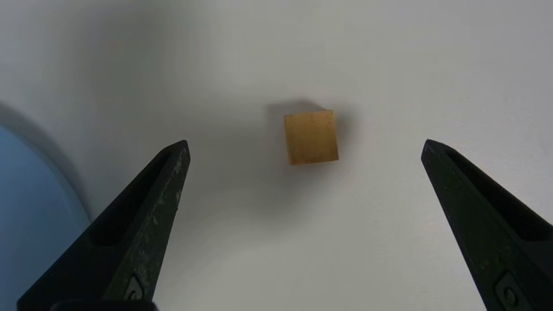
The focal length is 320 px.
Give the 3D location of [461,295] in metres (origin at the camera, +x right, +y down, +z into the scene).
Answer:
(0.109, 0.082, 0.183)

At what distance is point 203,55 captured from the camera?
192 millimetres

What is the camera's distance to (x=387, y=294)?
0.189 m

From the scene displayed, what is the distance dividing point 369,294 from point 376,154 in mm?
85

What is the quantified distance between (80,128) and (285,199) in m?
0.138

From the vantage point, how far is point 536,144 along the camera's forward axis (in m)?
0.173

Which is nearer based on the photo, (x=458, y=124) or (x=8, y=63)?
(x=458, y=124)

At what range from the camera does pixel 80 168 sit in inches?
8.10

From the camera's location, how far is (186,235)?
0.658 feet

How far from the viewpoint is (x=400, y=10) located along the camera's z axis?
176 millimetres

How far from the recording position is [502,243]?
0.078 meters

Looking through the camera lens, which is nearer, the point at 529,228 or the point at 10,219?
the point at 529,228

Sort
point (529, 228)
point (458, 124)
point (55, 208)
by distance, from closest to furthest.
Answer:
point (529, 228), point (458, 124), point (55, 208)

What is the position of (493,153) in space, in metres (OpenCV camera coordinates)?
(0.122, -0.001, 0.176)

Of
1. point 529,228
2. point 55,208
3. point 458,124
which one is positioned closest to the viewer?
point 529,228

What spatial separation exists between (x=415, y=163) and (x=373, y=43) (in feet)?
0.237

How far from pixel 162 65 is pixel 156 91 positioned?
1.7cm

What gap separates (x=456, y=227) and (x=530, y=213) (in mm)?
23

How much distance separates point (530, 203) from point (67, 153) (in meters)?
0.281

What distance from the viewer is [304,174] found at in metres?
0.189

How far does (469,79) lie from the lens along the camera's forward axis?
175 millimetres

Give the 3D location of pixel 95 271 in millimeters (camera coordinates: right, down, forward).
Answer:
(-38, 24, 66)
